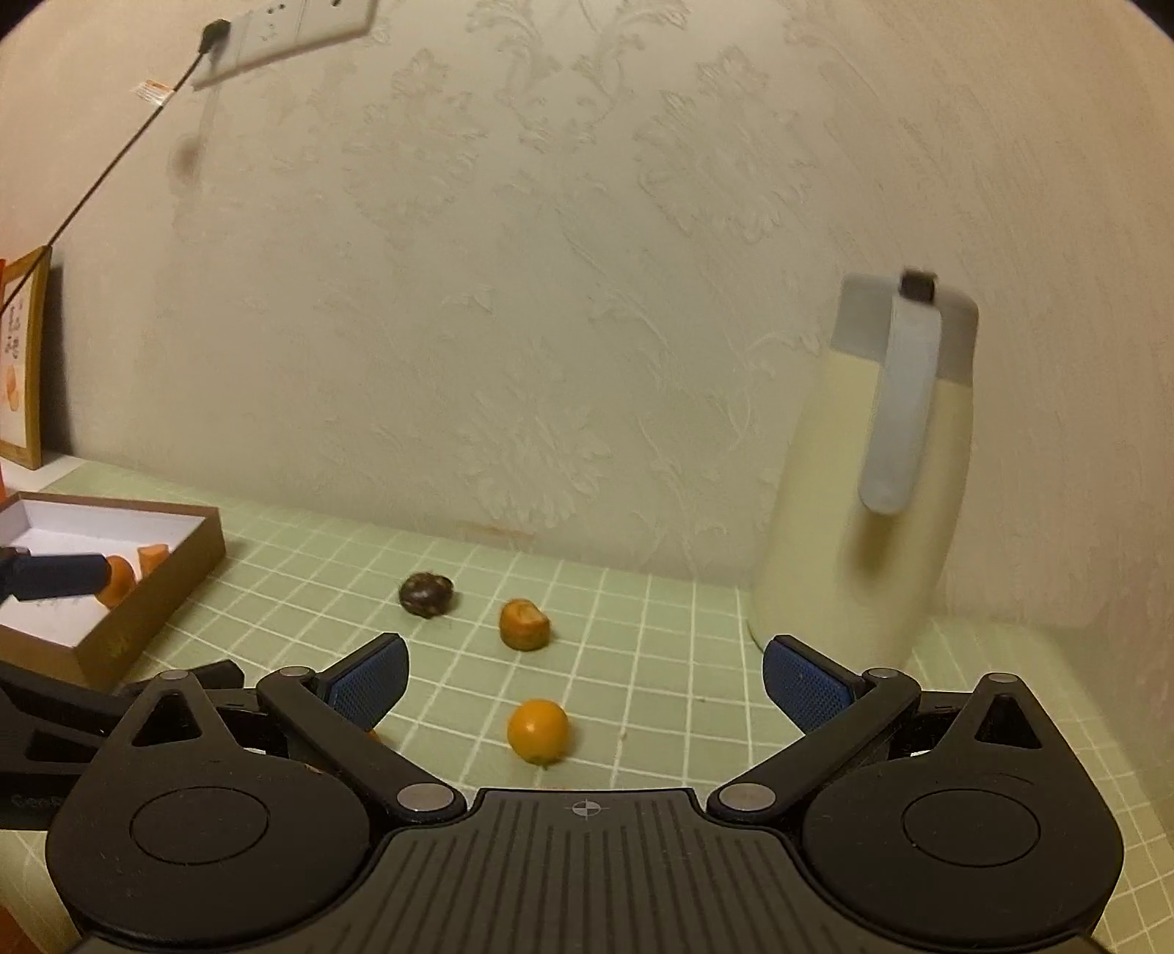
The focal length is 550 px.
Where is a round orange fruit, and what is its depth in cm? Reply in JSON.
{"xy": [538, 732], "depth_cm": 26.3}
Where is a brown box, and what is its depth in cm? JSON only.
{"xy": [166, 588], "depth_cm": 31.6}
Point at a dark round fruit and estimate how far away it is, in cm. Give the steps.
Location: (426, 593)
Opposite edges: (399, 587), (452, 602)
Size in the image = sqrt((452 - 399)^2 + (602 - 587)^2) = 55 px
True size: about 4.0 cm
Distance = focal length * true size / size in the image = 550 * 4.0 / 55 = 40.0 cm
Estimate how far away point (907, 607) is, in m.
0.310
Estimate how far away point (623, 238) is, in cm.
39.5
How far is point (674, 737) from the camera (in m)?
0.297
